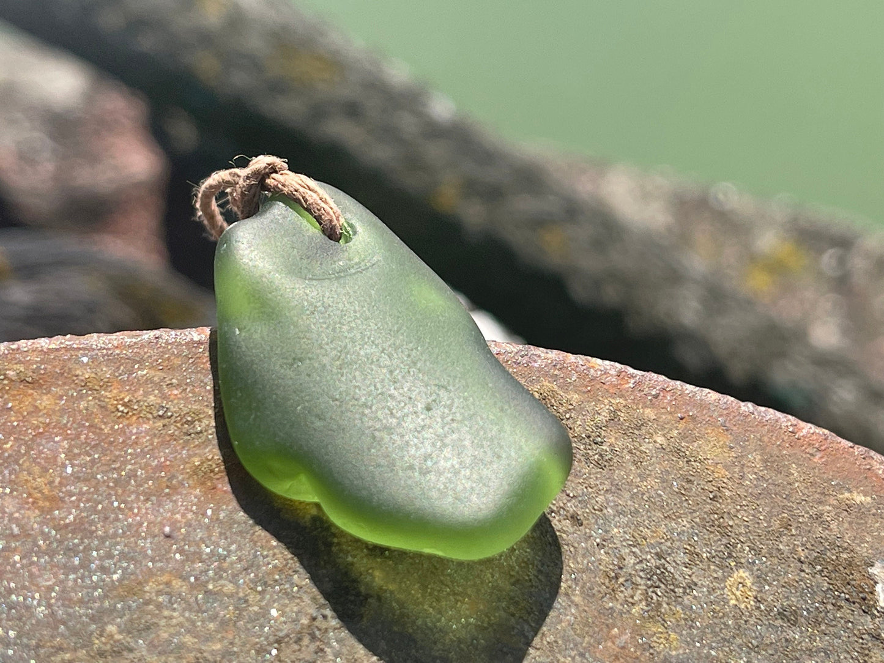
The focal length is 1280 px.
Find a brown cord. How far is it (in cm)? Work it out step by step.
Position in the image: (270, 183)
Edge pixels: (197, 190), (337, 206)
Apparent size = √((337 − 197)² + (206 − 190)²) = 141 px
True size ≈ 1.3 cm
Distance from the camera = focal length × true size / apparent size = 1280 × 1.3 / 141 = 11.8 cm
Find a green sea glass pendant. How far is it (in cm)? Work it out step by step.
Position in the image: (374, 389)
Edge pixels: (222, 235), (520, 535)
Apparent size = √((520 − 222)² + (535 − 235)²) = 423 px
True size ≈ 3.5 cm
Distance from the camera = focal length × true size / apparent size = 1280 × 3.5 / 423 = 10.6 cm
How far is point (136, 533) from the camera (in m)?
0.109
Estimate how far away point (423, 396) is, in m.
0.105
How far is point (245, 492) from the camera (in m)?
0.113
